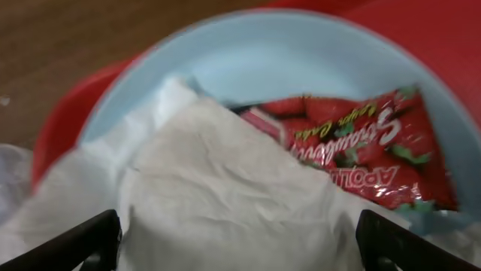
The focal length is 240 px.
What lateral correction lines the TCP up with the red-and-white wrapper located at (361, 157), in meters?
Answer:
Right 0.053m
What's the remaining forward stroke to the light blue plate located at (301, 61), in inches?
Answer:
2.4in
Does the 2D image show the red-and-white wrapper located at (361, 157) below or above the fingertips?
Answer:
Above
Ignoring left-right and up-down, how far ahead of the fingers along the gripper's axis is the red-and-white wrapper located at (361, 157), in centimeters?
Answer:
1.9cm
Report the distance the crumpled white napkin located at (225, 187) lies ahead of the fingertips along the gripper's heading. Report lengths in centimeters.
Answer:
1.0cm
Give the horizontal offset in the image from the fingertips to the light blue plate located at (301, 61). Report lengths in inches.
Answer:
Right 1.3in
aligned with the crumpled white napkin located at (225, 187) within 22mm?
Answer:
Yes
